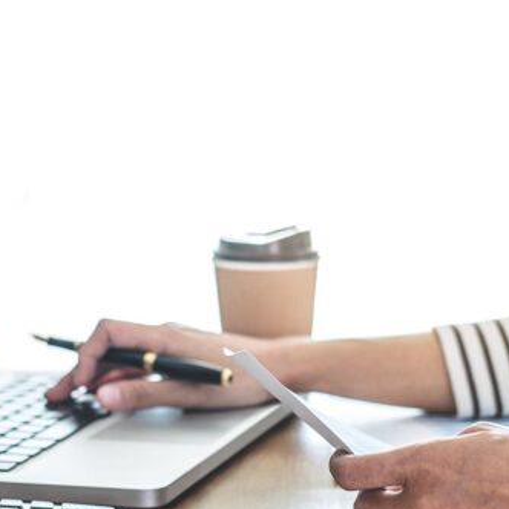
1. Distance from the pen at (154, 362) to the point at (390, 103)? Report lengths in feet.
2.0 feet
2. Distance from the paper in hand at (305, 411) to the point at (468, 215)? Report lengths in feet.
2.7 feet
3. Distance from the point at (174, 69) to the point at (328, 141)? Report lengths in feet.
0.5 feet
4. Checking: how far is the point at (174, 69) from my camera right now? Report lengths in feet.
6.2 feet
5. I'd like the distance from the camera to the pen at (154, 362). Report lengths in feet.
4.5 feet
6. Which is nearest the camera out of the paper in hand at (305, 411) and the point at (328, 141)?
The paper in hand at (305, 411)
7. What's the camera depth reading for the point at (390, 103)? Report lengths in feet.
6.2 feet
8. Let me know the depth of the point at (468, 215). Report lengths in feet.
6.4 feet
